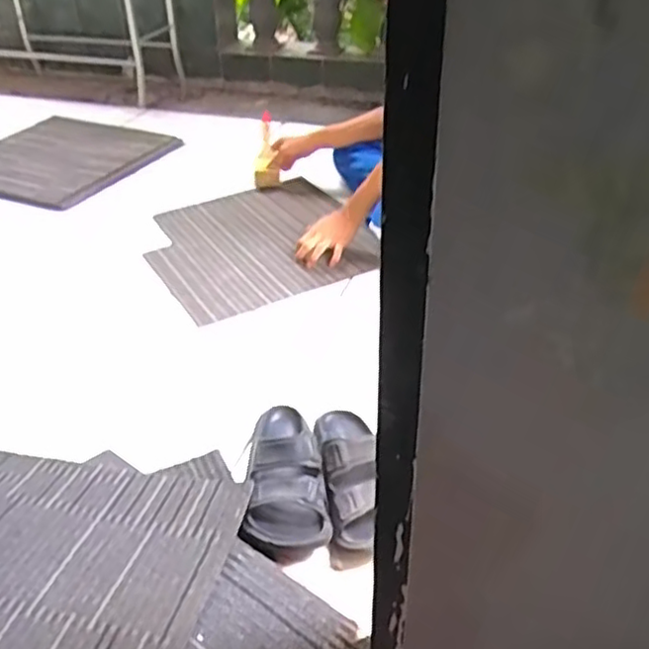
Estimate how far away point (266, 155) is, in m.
1.722
